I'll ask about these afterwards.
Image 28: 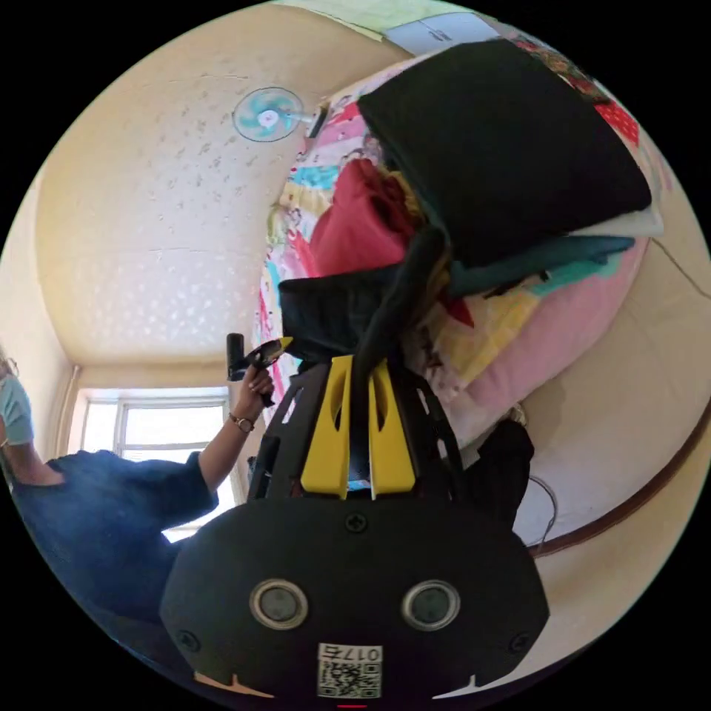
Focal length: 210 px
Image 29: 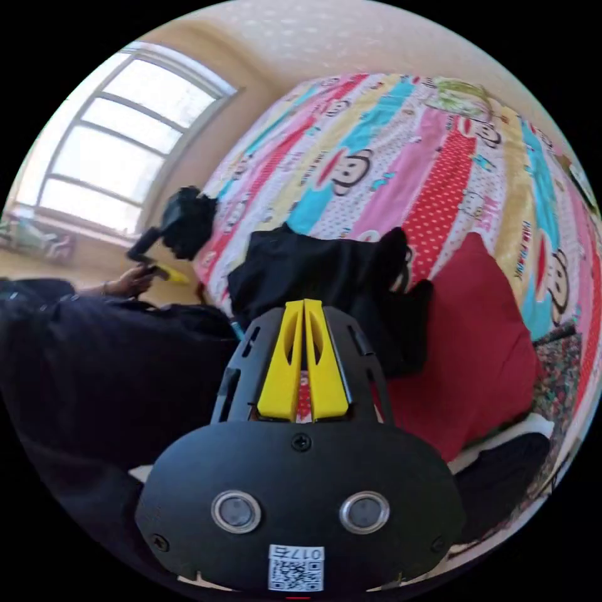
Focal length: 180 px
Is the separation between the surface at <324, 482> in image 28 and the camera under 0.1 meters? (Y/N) Y
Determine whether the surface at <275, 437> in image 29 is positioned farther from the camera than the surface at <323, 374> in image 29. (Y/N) N
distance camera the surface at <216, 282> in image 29 roughly 0.60 meters
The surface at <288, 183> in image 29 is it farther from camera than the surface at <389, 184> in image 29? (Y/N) Y
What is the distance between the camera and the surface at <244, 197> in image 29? roughly 0.60 meters
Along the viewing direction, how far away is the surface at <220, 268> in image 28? roughly 1.25 meters
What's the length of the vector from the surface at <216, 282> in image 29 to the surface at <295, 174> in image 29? roughly 0.47 meters
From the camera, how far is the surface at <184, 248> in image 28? roughly 1.01 meters
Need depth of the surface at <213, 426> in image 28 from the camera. roughly 1.77 meters
